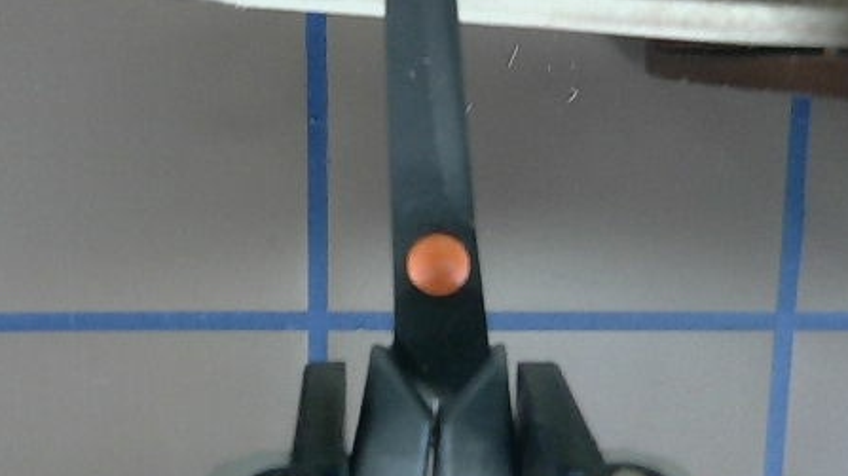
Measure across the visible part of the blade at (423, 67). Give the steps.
Real size ≈ 1.2 cm
Edge pixels: (387, 69), (459, 67)
Size in the image = √((459 - 387)² + (69 - 67)²) = 72 px
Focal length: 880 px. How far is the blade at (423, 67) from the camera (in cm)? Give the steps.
Distance from the camera = focal length × real size / size in the image = 880 × 1.2 / 72 = 14.7 cm
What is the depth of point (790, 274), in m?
0.444
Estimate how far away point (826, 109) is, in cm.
43.6
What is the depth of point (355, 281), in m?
0.437
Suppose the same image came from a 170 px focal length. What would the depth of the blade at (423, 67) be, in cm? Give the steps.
Distance from the camera = focal length × real size / size in the image = 170 × 1.2 / 72 = 2.8 cm
